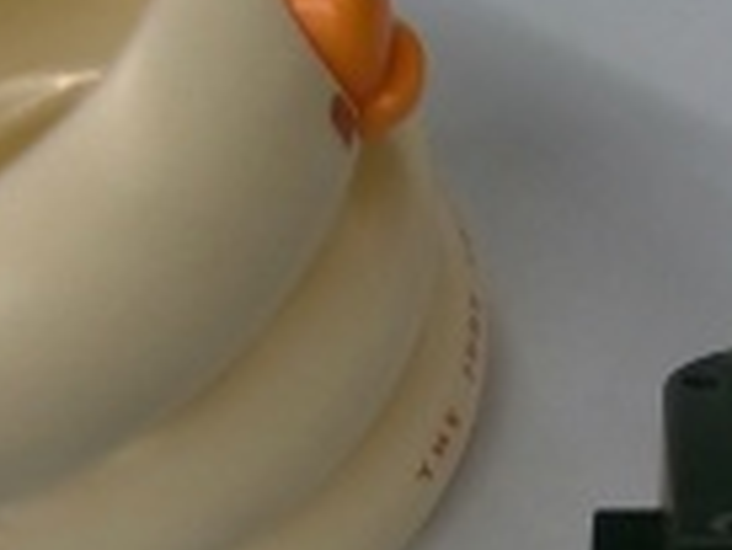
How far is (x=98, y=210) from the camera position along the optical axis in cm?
11.0

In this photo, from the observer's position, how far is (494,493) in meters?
0.187

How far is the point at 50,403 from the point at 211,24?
0.125 ft

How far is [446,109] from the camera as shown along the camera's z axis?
230 millimetres

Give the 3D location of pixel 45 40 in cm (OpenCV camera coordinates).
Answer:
(-4.3, -3.2, 18.0)

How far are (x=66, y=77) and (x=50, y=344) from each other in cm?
8.0

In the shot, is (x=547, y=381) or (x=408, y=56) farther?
(x=547, y=381)

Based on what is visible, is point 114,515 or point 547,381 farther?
point 547,381

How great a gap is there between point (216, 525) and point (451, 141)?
0.107 metres

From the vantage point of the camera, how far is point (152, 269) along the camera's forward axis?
0.371 ft

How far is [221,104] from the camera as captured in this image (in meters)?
0.114

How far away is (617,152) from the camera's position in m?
0.214

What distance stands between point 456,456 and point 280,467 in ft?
0.147

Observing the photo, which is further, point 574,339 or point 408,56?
point 574,339

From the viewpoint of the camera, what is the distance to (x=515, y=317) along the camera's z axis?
203 millimetres

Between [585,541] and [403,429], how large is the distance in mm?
39

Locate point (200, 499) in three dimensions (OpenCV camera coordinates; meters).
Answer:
(-0.018, 0.025, 0.136)

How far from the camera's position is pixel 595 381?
19.1cm

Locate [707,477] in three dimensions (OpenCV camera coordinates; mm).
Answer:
(23, 14, 76)

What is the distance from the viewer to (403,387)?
15.9cm

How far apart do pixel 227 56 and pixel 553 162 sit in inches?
4.40
